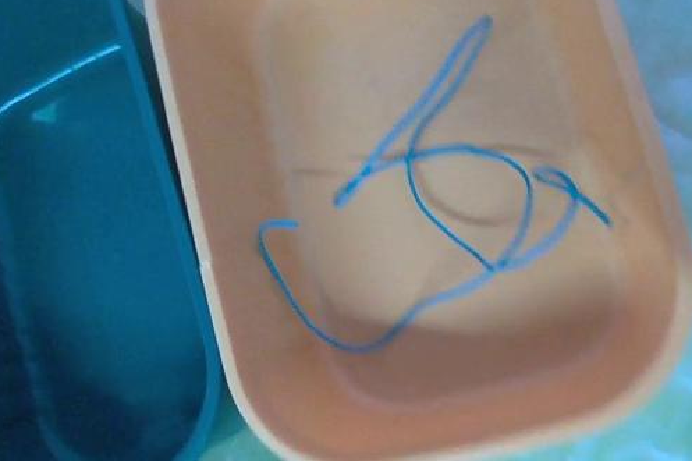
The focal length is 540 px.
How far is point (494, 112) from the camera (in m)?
0.24
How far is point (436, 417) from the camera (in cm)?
22.7
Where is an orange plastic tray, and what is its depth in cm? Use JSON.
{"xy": [290, 68], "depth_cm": 26.2}
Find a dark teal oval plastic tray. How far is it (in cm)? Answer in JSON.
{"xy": [95, 366], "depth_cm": 28.8}
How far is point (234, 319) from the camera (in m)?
0.21
